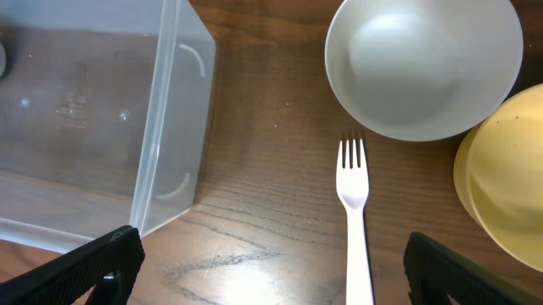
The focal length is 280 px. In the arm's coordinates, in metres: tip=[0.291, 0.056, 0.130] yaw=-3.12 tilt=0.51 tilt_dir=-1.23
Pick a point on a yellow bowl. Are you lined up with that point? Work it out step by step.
Yellow bowl: pixel (498, 161)
Spot straight below the gripper: (298, 202)
Gap right in the picture: about 0.152 m
Gap up in the picture: about 0.035 m
Picture right, in the arm's axes = (cos(yaw), sin(yaw)) = (cos(-3.12), sin(-3.12)) = (-1.000, -0.022)
Picture up, in the arm's axes = (-sin(yaw), cos(yaw)) = (0.022, -1.000)
Move = gap right * picture right + gap up * picture up = 0.152 * (-1.000, -0.022) + 0.035 * (0.022, -1.000) = (-0.151, -0.038) m
New position = tip + move = (0.291, 0.056) + (-0.151, -0.038) = (0.140, 0.018) m
Distance to move = sqrt((-0.151)^2 + (-0.038)^2) = 0.156 m
Lined up (within 0.02 m)? 0.156 >= 0.02, so no
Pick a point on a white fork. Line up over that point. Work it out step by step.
White fork: pixel (351, 174)
Spot straight below the gripper: (298, 202)
Gap right in the picture: about 0.044 m
Gap up in the picture: about 0.023 m
Picture right, in the arm's axes = (cos(yaw), sin(yaw)) = (cos(-3.12), sin(-3.12)) = (-1.000, -0.022)
Picture up, in the arm's axes = (-sin(yaw), cos(yaw)) = (0.022, -1.000)
Move = gap right * picture right + gap up * picture up = 0.044 * (-1.000, -0.022) + 0.023 * (0.022, -1.000) = (-0.043, -0.024) m
New position = tip + move = (0.291, 0.056) + (-0.043, -0.024) = (0.248, 0.032) m
Distance to move = sqrt((-0.043)^2 + (-0.024)^2) = 0.049 m
Lined up to begin with (within 0.02 m)? 0.049 >= 0.02, so no
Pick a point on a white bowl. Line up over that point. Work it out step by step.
White bowl: pixel (422, 55)
Spot straight below the gripper: (298, 202)
Gap right in the picture: about 0.101 m
Gap up in the picture: about 0.120 m
Picture right, in the arm's axes = (cos(yaw), sin(yaw)) = (cos(-3.12), sin(-3.12)) = (-1.000, -0.022)
Picture up, in the arm's axes = (-sin(yaw), cos(yaw)) = (0.022, -1.000)
Move = gap right * picture right + gap up * picture up = 0.101 * (-1.000, -0.022) + 0.120 * (0.022, -1.000) = (-0.098, -0.122) m
New position = tip + move = (0.291, 0.056) + (-0.098, -0.122) = (0.193, -0.066) m
Distance to move = sqrt((-0.098)^2 + (-0.122)^2) = 0.156 m
Lined up to begin with (within 0.02 m)? 0.156 >= 0.02, so no
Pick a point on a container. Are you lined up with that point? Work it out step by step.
Container: pixel (108, 74)
Spot straight below the gripper: (298, 202)
Gap right in the picture: about -0.185 m
Gap up in the picture: about 0.120 m
Picture right, in the arm's axes = (cos(yaw), sin(yaw)) = (cos(-3.12), sin(-3.12)) = (-1.000, -0.022)
Picture up, in the arm's axes = (-sin(yaw), cos(yaw)) = (0.022, -1.000)
Move = gap right * picture right + gap up * picture up = -0.185 * (-1.000, -0.022) + 0.120 * (0.022, -1.000) = (0.188, -0.116) m
New position = tip + move = (0.291, 0.056) + (0.188, -0.116) = (0.479, -0.060) m
Distance to move = sqrt(0.188^2 + (-0.116)^2) = 0.221 m
Lined up (within 0.02 m)? 0.221 >= 0.02, so no
